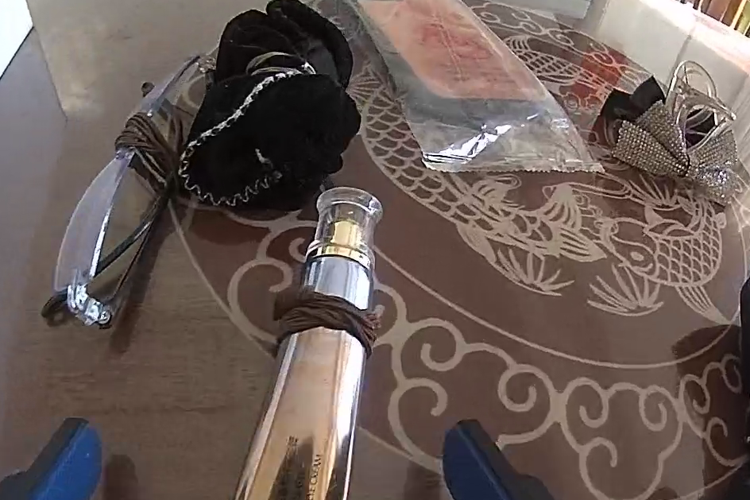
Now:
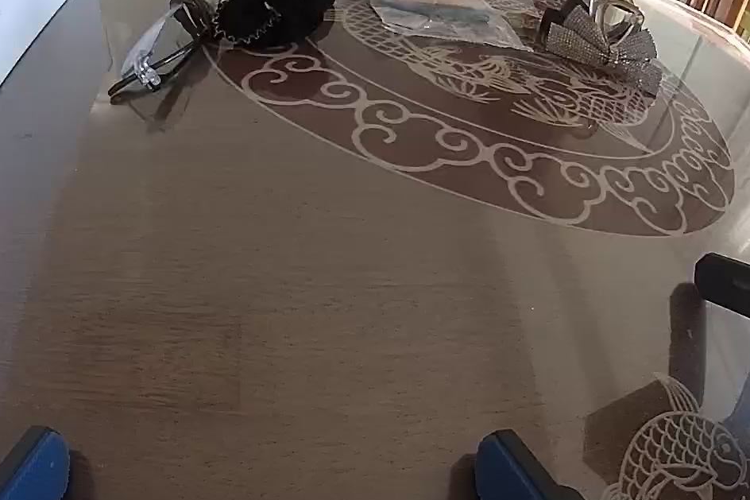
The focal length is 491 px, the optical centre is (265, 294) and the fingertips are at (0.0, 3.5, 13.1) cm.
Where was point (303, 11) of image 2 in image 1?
[314, 164]
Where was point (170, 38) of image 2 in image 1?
[125, 211]
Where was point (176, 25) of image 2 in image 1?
[132, 182]
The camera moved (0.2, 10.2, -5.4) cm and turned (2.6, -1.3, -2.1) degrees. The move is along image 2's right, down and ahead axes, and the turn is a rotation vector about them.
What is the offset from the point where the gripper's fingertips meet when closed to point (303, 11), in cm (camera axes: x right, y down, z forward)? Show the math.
Match in image 1: (314, 164)
Lens distortion: too large to triangulate
Estimated depth ≈ 20.7 cm
Right of the camera ≈ 1.8 cm
Down from the camera ≈ -13.6 cm
From the fingertips = (right, down, depth) - fingertips = (1.8, -13.6, 20.7) - (0.0, 3.5, 13.1) = (1.8, -17.1, 7.6) cm
Would closing now pinch that exact spot? no
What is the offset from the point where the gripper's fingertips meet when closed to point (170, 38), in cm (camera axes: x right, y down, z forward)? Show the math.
Match in image 1: (125, 211)
Lens distortion: too large to triangulate
Estimated depth ≈ 21.6 cm
Right of the camera ≈ -4.7 cm
Down from the camera ≈ -12.7 cm
From the fingertips = (right, down, depth) - fingertips = (-4.7, -12.7, 21.6) - (0.0, 3.5, 13.1) = (-4.7, -16.2, 8.5) cm
Would closing now pinch that exact spot? no
